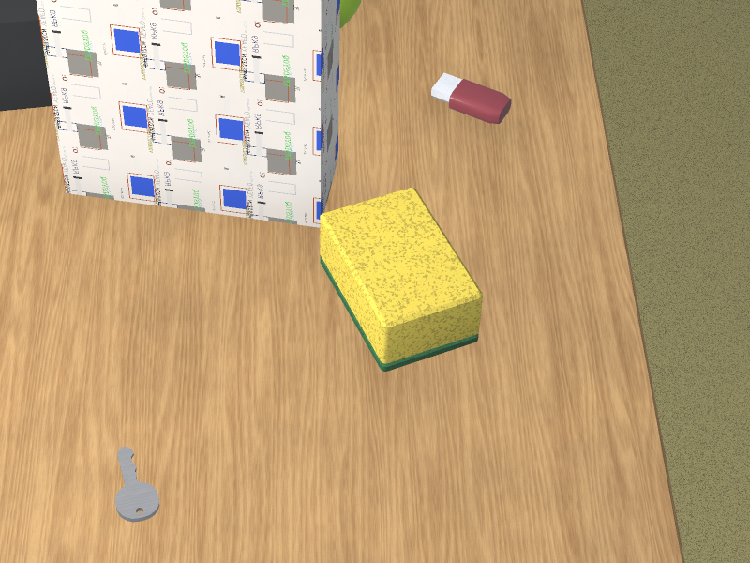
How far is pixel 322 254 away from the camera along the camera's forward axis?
39.71 inches

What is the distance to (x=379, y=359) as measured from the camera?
3.159ft

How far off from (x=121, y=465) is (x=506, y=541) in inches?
8.16

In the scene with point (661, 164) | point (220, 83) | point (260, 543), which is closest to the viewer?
point (260, 543)

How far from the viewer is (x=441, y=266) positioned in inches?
37.93

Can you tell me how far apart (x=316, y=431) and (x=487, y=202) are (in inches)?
8.03

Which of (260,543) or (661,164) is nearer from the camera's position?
(260,543)

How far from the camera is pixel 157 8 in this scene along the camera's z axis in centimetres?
93.1

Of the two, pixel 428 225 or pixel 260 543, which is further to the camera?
pixel 428 225

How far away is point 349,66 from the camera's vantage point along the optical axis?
113.8cm

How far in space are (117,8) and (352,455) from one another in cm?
27.3

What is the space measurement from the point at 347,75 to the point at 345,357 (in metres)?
0.240

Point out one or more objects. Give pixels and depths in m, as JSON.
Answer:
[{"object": "key", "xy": [134, 492], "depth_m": 0.902}, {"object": "sponge", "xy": [399, 279], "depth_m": 0.956}]

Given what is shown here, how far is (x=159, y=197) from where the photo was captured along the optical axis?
1.040m

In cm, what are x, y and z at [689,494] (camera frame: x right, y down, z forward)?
(36.7, 24.8, 200.7)

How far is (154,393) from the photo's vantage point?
3.117ft

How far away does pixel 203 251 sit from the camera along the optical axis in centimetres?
102.3

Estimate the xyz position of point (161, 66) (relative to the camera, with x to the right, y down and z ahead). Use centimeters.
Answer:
(-11.9, -12.0, 96.1)
